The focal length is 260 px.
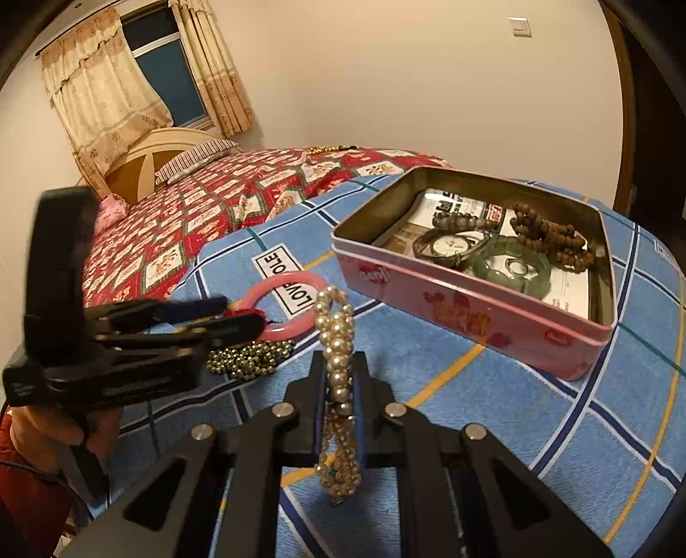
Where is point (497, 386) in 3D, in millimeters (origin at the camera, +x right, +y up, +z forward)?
(91, -52, 119)

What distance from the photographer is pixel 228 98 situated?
1.525 metres

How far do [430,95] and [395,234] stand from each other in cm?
130.3

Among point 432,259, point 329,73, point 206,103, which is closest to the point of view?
point 432,259

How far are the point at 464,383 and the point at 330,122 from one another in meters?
2.025

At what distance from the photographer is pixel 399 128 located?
1304mm

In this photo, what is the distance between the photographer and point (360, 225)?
21.3 centimetres

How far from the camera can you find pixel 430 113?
3.571 feet

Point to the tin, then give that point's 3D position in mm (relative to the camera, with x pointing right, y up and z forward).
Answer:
(471, 321), at (79, -17, 138)

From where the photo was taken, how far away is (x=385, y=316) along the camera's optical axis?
0.594 feet

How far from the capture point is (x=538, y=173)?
84.2 centimetres

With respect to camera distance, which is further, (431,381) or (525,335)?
(431,381)

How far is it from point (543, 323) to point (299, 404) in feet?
0.388

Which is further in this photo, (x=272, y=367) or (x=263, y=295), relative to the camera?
(x=263, y=295)

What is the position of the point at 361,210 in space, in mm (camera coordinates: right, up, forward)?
(22, 67, 207)

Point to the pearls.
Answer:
(336, 339)

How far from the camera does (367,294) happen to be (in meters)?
0.198

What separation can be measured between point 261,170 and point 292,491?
0.667 m

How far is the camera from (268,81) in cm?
160.8
